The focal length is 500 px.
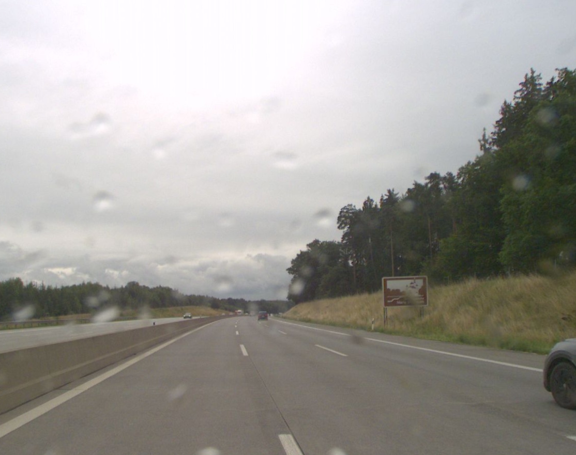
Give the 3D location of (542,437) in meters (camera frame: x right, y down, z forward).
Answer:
(3.00, 2.49, 6.06)

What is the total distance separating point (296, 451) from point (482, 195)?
60871 millimetres

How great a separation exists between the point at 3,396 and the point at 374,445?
5647 millimetres

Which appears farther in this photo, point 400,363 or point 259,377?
point 400,363

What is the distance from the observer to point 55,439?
17.8 feet

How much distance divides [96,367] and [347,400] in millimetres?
7381

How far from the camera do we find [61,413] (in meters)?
6.81

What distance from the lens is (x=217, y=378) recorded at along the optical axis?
11019 mm

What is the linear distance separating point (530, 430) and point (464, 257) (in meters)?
59.8

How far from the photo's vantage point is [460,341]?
2458 cm

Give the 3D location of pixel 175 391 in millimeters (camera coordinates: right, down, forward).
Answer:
(-2179, 3113, 9129)

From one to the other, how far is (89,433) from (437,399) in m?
5.70

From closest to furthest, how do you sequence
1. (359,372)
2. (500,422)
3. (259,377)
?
(500,422) → (259,377) → (359,372)

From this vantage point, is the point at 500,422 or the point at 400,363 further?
the point at 400,363

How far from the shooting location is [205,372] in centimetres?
1208

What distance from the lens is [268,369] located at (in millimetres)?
13008

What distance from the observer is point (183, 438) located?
560cm

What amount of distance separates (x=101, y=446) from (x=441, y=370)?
996 centimetres

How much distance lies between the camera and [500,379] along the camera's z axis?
37.1 feet

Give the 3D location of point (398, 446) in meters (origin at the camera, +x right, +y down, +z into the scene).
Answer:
(1.22, 2.41, 5.44)

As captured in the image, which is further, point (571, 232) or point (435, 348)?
point (571, 232)

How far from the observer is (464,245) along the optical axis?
61.7 m

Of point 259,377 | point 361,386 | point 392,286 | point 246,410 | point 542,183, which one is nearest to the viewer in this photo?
point 246,410
